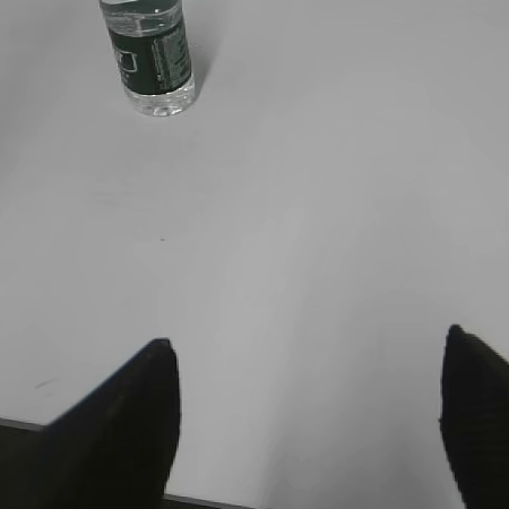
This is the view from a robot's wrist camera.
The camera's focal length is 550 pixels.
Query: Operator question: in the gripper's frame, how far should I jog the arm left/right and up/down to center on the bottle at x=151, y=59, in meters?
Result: 0.112 to the left, 0.031 up
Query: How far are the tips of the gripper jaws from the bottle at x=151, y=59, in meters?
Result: 0.358
